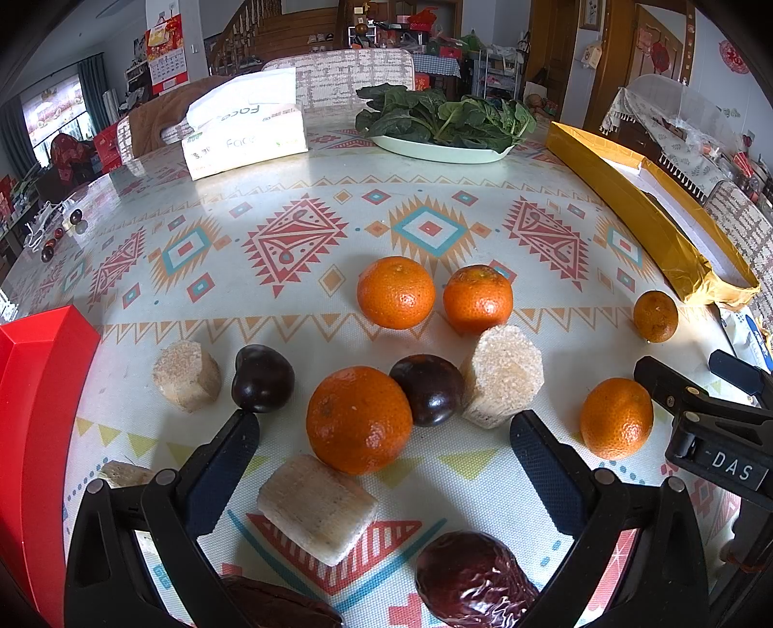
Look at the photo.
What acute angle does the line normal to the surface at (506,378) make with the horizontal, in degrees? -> about 76°
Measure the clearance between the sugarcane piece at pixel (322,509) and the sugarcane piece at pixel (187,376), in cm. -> about 5 cm
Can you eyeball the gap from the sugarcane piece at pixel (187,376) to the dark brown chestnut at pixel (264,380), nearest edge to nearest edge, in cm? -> about 2 cm
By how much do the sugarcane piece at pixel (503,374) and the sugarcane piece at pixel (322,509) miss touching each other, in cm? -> about 5 cm
